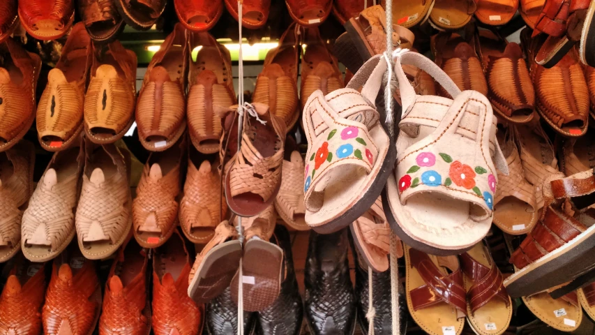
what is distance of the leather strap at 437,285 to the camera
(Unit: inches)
approximately 44.7 inches
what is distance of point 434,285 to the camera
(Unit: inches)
approximately 44.8 inches
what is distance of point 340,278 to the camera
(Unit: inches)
approximately 47.2 inches
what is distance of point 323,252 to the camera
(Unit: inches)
approximately 48.0 inches
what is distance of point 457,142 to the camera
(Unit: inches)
approximately 30.9 inches
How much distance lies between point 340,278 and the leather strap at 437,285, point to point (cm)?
approximately 16.1 centimeters
